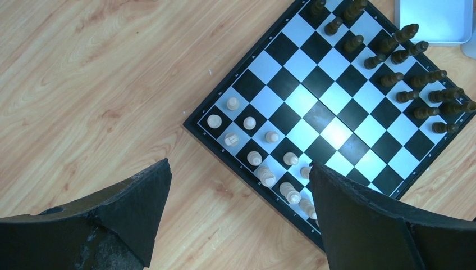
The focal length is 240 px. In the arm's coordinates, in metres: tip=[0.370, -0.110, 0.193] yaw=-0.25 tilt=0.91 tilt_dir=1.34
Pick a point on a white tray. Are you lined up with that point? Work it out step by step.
White tray: at (443, 16)
Where the gripper would land if lowered vertically: (241, 153)
Error right in the image: about 0.276 m
Error up in the image: about 0.192 m
Image right, in the arm's axes = (cos(yaw), sin(yaw)) = (cos(-0.25), sin(-0.25)) = (0.969, -0.247)
Image up, in the arm's axes = (-sin(yaw), cos(yaw)) = (0.247, 0.969)
Move = error right * image right + error up * image up = 0.276 * (0.969, -0.247) + 0.192 * (0.247, 0.969) = (0.315, 0.118) m
Goal = tip + move = (0.370, -0.110) + (0.315, 0.118) = (0.685, 0.008) m
Length of the move = sqrt(0.315^2 + 0.118^2) = 0.336 m
Lined up (within 0.02 m)? 0.336 >= 0.02, so no
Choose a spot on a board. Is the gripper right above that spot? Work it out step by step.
Board: at (303, 86)
Where the gripper would land if lowered vertically: (241, 153)
Error right in the image: about 0.078 m
Error up in the image: about 0.087 m
Image right, in the arm's axes = (cos(yaw), sin(yaw)) = (cos(-0.25), sin(-0.25)) = (0.969, -0.247)
Image up, in the arm's axes = (-sin(yaw), cos(yaw)) = (0.247, 0.969)
Move = error right * image right + error up * image up = 0.078 * (0.969, -0.247) + 0.087 * (0.247, 0.969) = (0.097, 0.065) m
Goal = tip + move = (0.370, -0.110) + (0.097, 0.065) = (0.467, -0.045) m
Length of the move = sqrt(0.097^2 + 0.065^2) = 0.117 m
Lined up (within 0.02 m)? 0.117 >= 0.02, so no
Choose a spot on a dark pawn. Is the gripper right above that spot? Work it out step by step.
Dark pawn: at (389, 80)
Where the gripper would land if lowered vertically: (241, 153)
Error right in the image: about 0.185 m
Error up in the image: about 0.096 m
Image right, in the arm's axes = (cos(yaw), sin(yaw)) = (cos(-0.25), sin(-0.25)) = (0.969, -0.247)
Image up, in the arm's axes = (-sin(yaw), cos(yaw)) = (0.247, 0.969)
Move = error right * image right + error up * image up = 0.185 * (0.969, -0.247) + 0.096 * (0.247, 0.969) = (0.203, 0.047) m
Goal = tip + move = (0.370, -0.110) + (0.203, 0.047) = (0.573, -0.063) m
Length of the move = sqrt(0.203^2 + 0.047^2) = 0.208 m
Lined up (within 0.02 m)? 0.208 >= 0.02, so no
